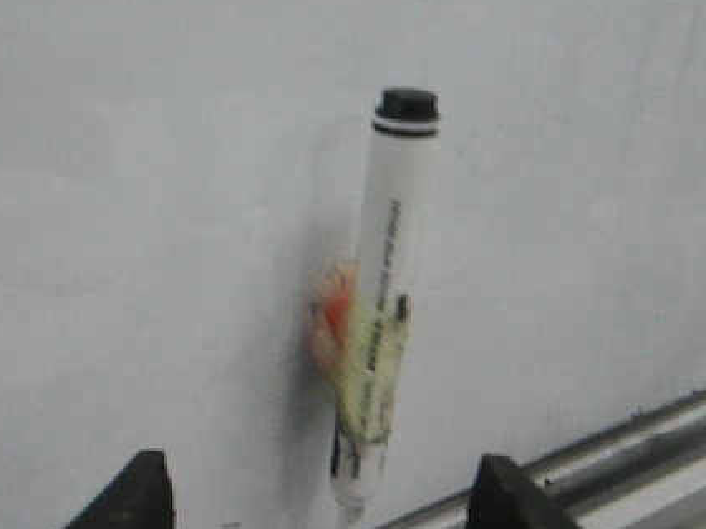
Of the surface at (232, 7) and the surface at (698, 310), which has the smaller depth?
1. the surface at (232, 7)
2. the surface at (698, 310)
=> 1.
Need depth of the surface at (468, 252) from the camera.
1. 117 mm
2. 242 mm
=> 2.
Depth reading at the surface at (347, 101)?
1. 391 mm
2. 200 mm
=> 2.
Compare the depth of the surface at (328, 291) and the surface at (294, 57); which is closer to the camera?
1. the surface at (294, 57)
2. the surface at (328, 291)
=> 1.
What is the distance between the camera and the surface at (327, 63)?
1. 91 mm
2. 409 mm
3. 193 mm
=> 3.
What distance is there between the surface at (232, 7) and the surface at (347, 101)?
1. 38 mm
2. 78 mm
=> 1.
